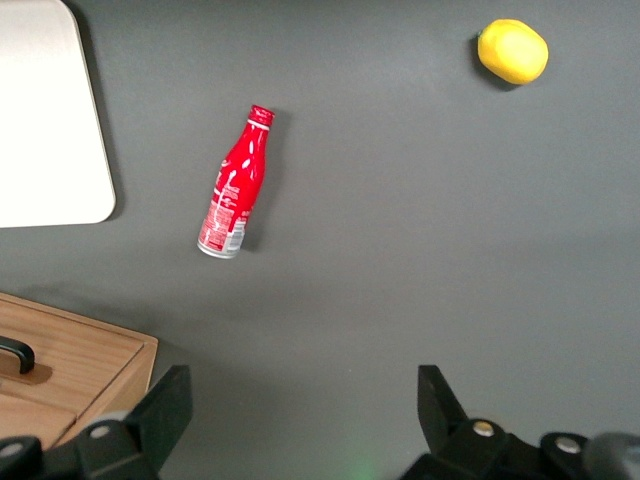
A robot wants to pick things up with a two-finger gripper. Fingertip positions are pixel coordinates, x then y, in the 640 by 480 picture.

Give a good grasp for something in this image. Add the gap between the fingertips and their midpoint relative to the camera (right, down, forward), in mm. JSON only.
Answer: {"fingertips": [[213, 171], [268, 192]], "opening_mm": 72, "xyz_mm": [-103, -72, 476]}

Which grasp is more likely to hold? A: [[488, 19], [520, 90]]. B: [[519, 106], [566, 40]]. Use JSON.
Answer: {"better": "A", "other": "slips"}

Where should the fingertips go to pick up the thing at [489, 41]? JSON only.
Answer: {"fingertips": [[487, 82], [529, 22]]}

